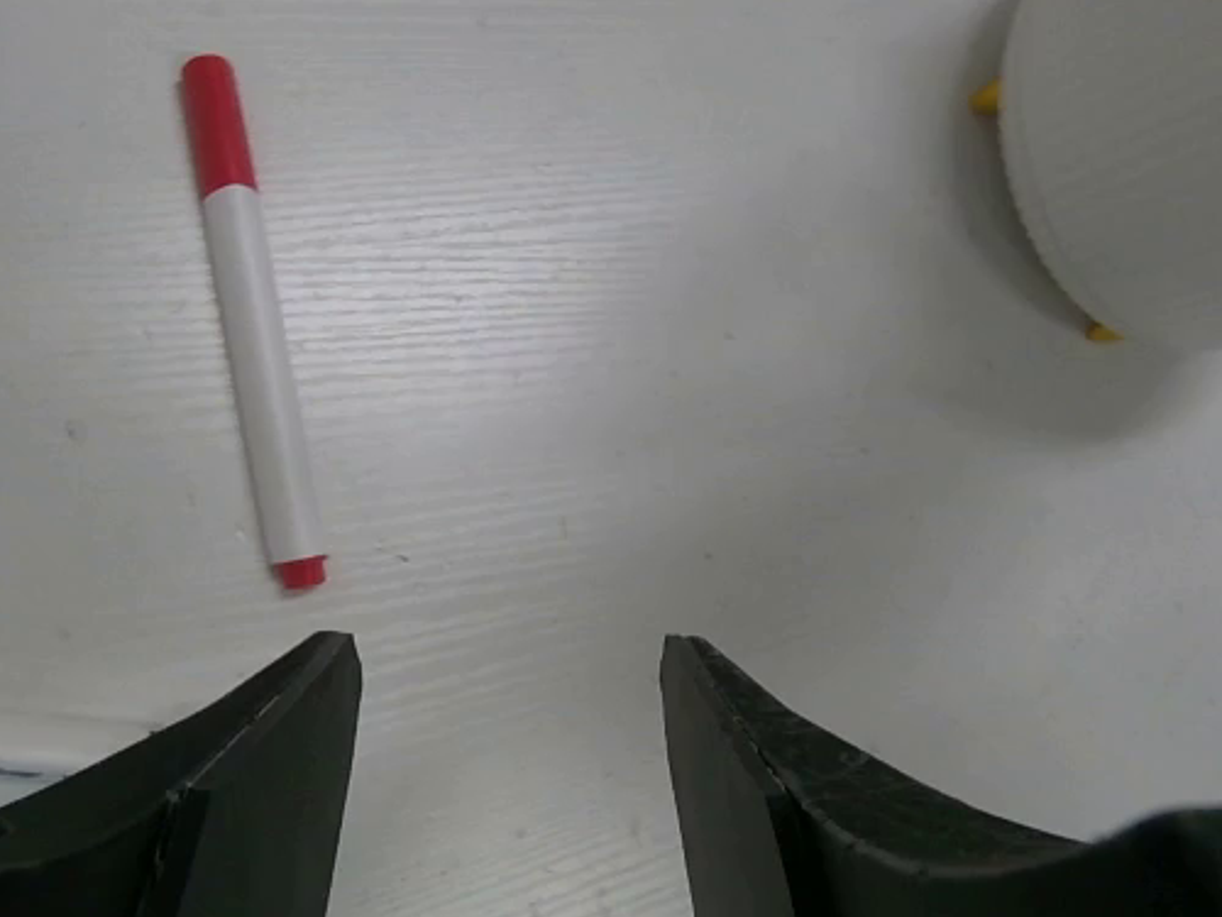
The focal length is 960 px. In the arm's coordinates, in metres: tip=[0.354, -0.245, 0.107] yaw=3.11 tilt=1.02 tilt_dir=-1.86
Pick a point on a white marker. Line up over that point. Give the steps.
White marker: at (226, 169)
Going straight down, the gripper lands at: (378, 643)
Offset right in the image ≈ -0.038 m
Offset up in the image ≈ 0.108 m
Image right, in the arm's axes = (cos(yaw), sin(yaw)) = (cos(3.11), sin(3.11)) = (-1.000, 0.032)
Image up, in the arm's axes = (-sin(yaw), cos(yaw)) = (-0.032, -1.000)
Move = offset right * image right + offset up * image up = -0.038 * (-1.000, 0.032) + 0.108 * (-0.032, -1.000) = (0.035, -0.109) m
New position = tip + move = (0.354, -0.245) + (0.035, -0.109) = (0.389, -0.354) m
Length of the move = sqrt(0.035^2 + (-0.109)^2) = 0.114 m
Already lined up (within 0.02 m)? 0.114 >= 0.02, so no
